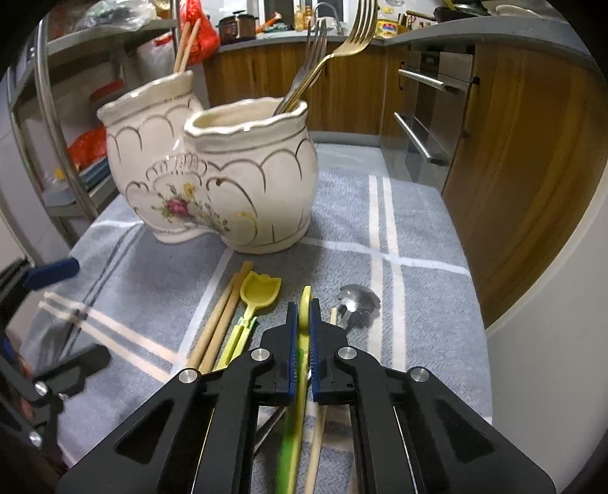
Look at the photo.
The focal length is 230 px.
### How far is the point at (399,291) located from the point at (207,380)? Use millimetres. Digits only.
126

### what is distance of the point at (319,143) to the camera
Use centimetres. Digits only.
152.2

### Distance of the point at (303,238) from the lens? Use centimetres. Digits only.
18.3

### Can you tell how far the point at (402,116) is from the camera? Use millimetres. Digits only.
821

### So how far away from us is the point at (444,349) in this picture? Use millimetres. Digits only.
115

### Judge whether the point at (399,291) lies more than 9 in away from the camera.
no

